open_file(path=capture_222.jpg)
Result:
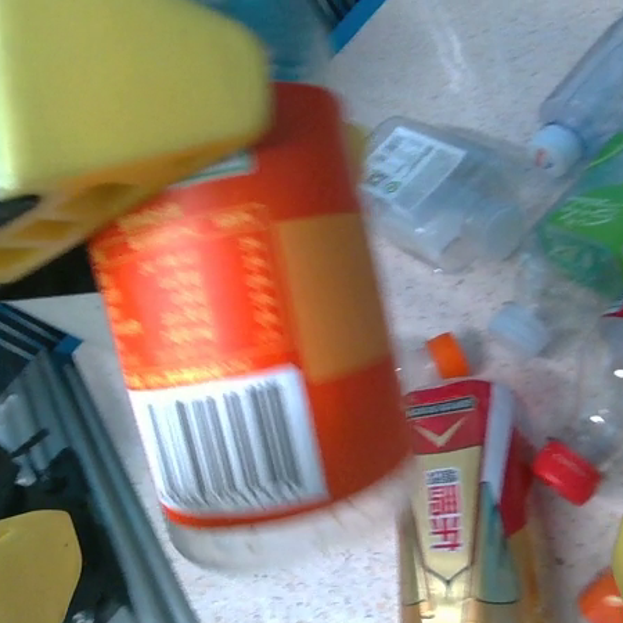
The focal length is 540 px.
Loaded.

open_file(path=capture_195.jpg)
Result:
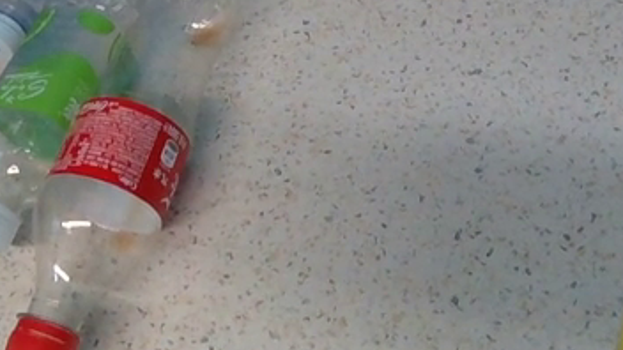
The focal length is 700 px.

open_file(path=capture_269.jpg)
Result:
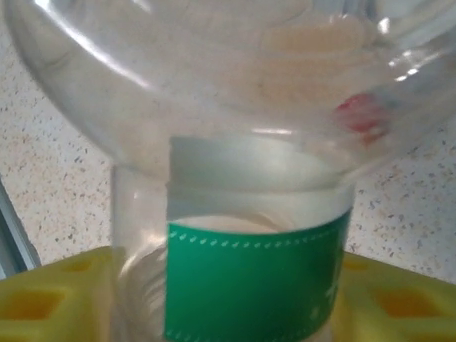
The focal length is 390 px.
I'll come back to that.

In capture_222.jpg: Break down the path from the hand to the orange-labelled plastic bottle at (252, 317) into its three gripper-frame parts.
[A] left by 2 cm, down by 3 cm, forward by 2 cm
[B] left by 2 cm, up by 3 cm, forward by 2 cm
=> [B]
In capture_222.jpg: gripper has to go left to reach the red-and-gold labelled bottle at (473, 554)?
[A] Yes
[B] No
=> [B]
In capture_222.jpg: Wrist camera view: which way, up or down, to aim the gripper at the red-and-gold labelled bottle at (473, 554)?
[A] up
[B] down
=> [B]
